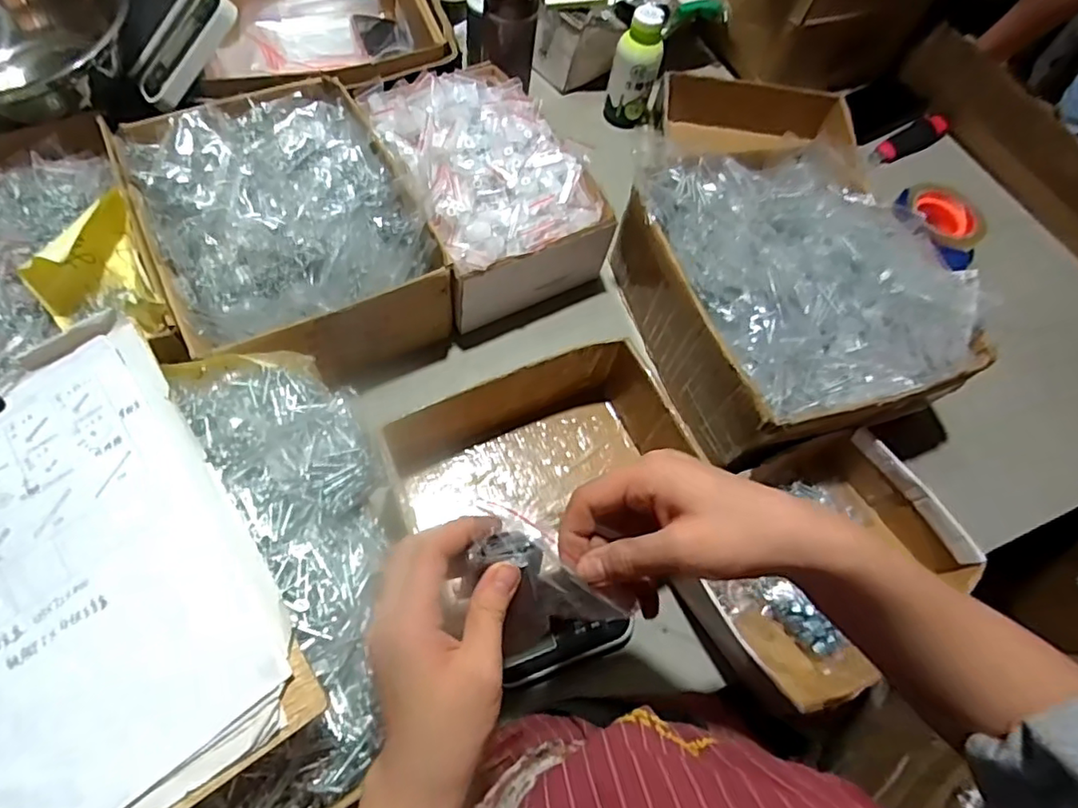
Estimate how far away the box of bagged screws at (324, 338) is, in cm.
64.9
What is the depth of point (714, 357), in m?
0.581
